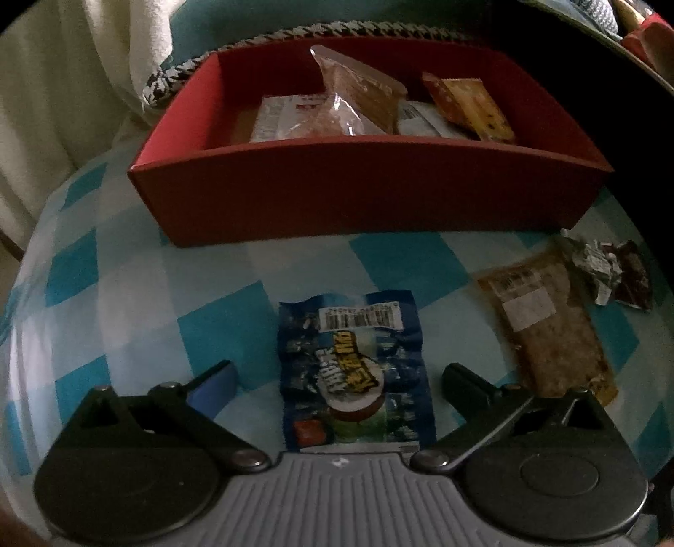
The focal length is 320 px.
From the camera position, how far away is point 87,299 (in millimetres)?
165

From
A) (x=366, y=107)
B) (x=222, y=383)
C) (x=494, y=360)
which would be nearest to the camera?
(x=222, y=383)

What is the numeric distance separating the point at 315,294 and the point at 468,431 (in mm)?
114

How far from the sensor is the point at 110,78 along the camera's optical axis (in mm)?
180

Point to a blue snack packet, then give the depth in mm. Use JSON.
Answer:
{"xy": [354, 370], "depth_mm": 138}

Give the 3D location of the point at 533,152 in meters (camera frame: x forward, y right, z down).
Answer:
(0.128, 0.100, -0.073)

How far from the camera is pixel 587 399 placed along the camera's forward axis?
0.250 ft

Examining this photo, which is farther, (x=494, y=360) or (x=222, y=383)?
(x=494, y=360)

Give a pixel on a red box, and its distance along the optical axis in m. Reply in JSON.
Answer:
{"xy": [370, 197], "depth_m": 0.159}

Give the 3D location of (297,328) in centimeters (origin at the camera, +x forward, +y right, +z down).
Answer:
(14.9, -1.9, 1.7)

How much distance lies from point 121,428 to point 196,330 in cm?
10.2

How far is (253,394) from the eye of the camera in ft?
0.479

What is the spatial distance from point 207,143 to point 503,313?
0.238 m

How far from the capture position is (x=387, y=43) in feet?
0.703

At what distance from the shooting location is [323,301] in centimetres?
15.5

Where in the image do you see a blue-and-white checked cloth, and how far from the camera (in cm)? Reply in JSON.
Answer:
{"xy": [127, 295], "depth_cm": 16.7}

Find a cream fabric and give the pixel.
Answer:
(63,84)

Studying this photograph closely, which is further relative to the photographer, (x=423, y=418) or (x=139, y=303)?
(x=139, y=303)

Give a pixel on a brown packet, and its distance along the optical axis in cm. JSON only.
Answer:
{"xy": [548, 332], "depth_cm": 15.5}

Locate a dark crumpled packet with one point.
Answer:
[611,274]

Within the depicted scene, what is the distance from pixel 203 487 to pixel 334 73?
0.252 metres

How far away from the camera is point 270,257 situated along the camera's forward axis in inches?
7.07

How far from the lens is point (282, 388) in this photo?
0.447ft
